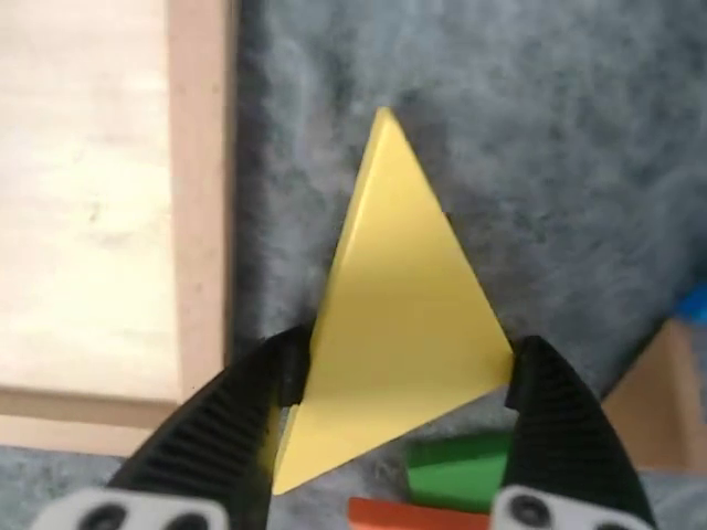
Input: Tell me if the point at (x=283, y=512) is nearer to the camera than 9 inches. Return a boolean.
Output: True
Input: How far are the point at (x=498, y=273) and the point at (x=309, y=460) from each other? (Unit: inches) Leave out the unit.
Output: 2.5
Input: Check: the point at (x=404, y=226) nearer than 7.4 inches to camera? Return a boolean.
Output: True
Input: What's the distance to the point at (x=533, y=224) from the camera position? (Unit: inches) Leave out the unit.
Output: 4.2
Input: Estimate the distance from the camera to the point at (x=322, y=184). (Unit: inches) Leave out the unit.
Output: 4.1
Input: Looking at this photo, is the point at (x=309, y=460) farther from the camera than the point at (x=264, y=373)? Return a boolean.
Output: True
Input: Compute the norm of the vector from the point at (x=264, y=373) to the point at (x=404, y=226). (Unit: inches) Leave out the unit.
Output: 1.6
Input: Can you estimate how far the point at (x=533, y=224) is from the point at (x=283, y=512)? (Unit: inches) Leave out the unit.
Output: 4.1
